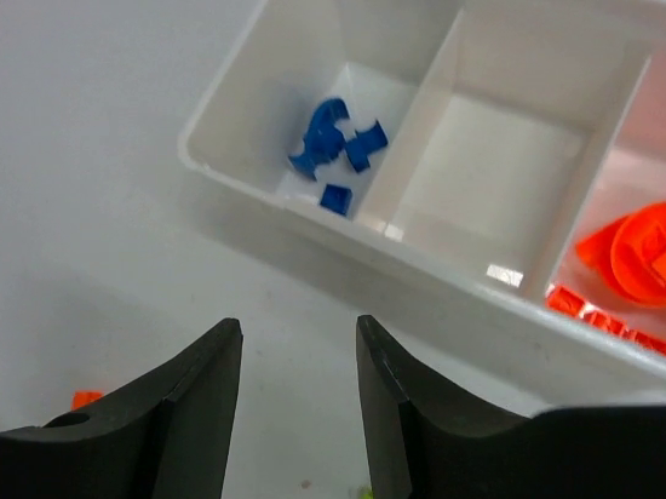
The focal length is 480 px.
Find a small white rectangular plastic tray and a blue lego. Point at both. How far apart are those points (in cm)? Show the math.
Small white rectangular plastic tray: at (499, 80), depth ≈ 26.8 cm
Blue lego: at (369, 141), depth ≈ 29.5 cm
Offset in the image plane ≈ 7.6 cm
Depth offset = 29.5 - 26.8 = 2.7 cm
Distance = √(offset in the image plane² + depth offset²) = √(7.6² + 2.7²) = 8.1 cm
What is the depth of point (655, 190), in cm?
25.5
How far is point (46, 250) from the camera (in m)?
0.34
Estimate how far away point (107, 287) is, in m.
0.33
